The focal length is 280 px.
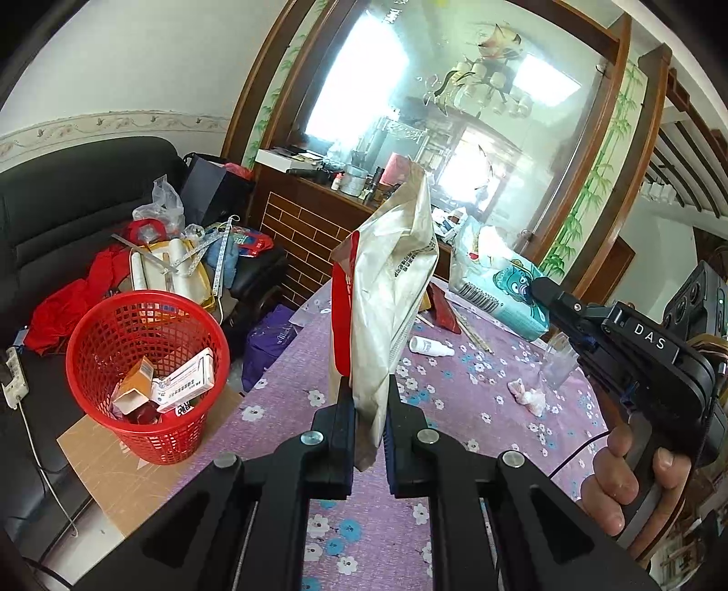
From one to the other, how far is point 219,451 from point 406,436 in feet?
0.769

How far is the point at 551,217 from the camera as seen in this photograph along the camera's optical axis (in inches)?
33.55

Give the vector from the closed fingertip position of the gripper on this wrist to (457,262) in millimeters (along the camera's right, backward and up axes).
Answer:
(56, -28, 64)

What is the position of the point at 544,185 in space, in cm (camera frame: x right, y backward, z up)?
(76.2, -90.4, 53.5)

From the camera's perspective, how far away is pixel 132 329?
288 millimetres

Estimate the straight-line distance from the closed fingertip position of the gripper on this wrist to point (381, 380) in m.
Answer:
0.038

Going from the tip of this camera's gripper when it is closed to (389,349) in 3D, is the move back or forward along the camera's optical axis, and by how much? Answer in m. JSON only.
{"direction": "back", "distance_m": 0.033}

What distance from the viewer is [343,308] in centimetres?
10.9

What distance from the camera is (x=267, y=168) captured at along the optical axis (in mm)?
1058

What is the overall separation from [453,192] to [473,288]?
41.89 inches

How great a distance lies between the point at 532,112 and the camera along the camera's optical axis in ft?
2.494

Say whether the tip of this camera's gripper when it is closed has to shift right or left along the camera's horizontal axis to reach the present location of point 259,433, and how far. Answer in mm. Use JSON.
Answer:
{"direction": "left", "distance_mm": 109}

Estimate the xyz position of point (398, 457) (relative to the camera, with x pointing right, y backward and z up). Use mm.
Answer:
(10, -73, -42)

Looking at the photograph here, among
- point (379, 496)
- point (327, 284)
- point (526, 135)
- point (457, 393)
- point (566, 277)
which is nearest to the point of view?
point (379, 496)

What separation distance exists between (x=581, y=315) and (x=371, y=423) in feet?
0.473

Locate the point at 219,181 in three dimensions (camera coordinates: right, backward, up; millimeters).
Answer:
(-556, -891, 507)

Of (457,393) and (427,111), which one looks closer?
(457,393)

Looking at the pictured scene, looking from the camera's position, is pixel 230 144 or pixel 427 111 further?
pixel 230 144

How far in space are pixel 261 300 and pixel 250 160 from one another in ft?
2.540

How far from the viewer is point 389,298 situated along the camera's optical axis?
0.326 ft

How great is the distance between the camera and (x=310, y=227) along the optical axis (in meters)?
1.083

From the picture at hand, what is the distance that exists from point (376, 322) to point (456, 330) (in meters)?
0.583

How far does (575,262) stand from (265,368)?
1393 millimetres

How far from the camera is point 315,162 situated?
1.045 meters

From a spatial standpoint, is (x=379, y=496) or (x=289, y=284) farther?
(x=289, y=284)

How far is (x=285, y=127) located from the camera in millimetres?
1045

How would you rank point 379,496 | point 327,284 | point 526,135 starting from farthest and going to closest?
point 526,135, point 327,284, point 379,496
